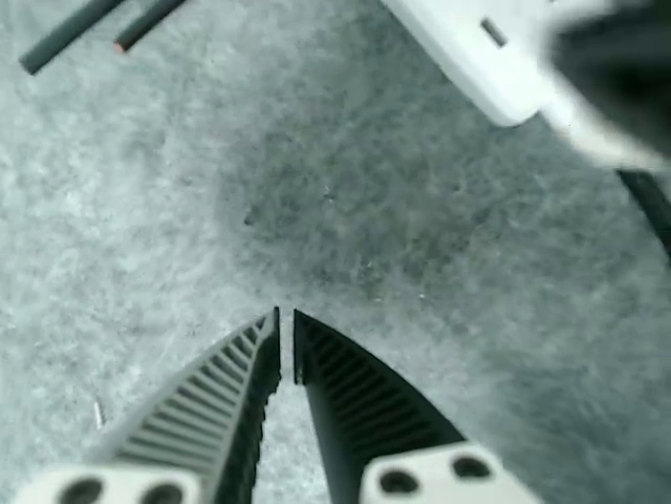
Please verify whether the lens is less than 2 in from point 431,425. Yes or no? no
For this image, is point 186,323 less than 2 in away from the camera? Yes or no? no
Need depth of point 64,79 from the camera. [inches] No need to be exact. 5 in
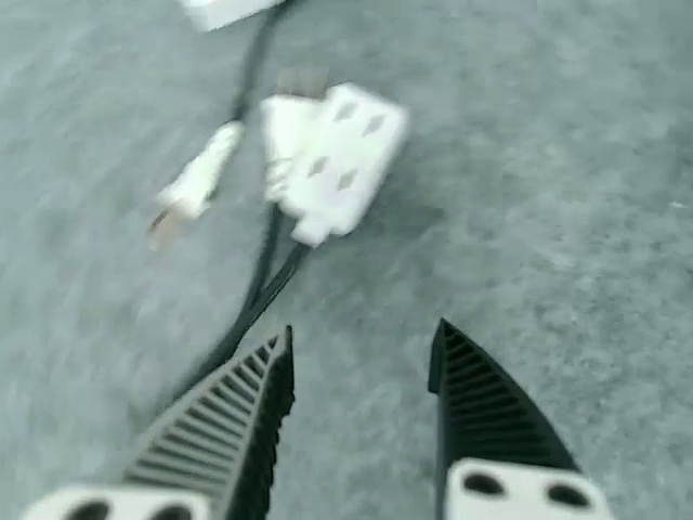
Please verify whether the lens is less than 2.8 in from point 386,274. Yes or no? no
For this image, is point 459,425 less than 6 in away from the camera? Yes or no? yes
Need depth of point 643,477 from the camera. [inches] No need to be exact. 6 in
